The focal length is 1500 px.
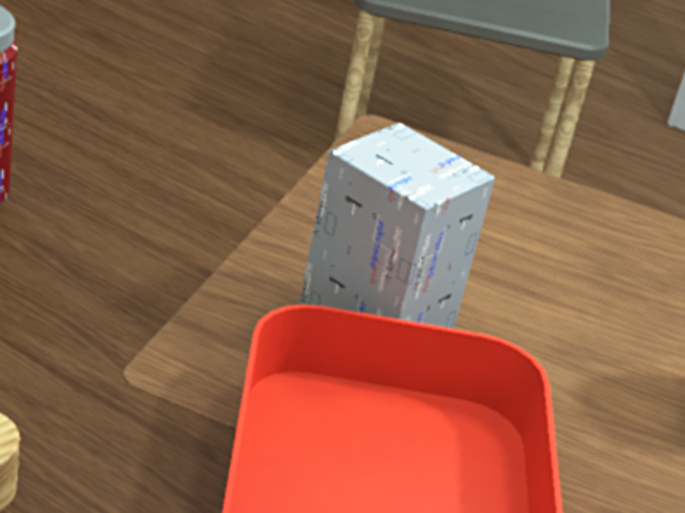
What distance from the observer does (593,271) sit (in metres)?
1.107

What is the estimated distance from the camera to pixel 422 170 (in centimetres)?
91.6

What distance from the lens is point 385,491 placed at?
0.863 meters

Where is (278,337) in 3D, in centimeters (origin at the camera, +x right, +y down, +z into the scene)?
(-3.9, 4.9, 91.7)

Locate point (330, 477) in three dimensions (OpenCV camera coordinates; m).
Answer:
(-0.007, 0.128, 0.864)

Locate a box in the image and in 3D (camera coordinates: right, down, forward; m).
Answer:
[396,229], at (0.032, -0.016, 0.901)

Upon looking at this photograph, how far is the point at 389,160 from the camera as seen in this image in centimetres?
92.0

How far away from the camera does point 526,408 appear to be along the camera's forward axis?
0.919 meters

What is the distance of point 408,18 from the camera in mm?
2572

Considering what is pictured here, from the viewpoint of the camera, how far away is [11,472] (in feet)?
2.593

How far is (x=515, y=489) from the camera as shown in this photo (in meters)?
0.885
